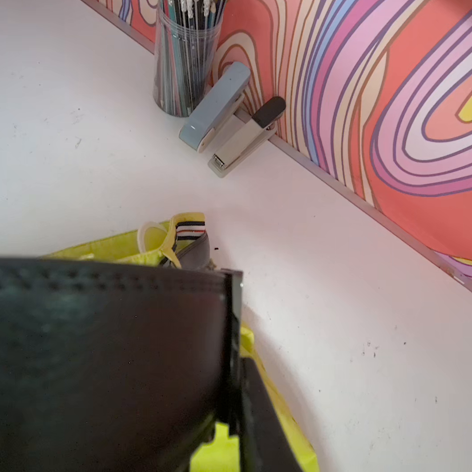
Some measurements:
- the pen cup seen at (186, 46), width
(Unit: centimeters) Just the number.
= 7.9
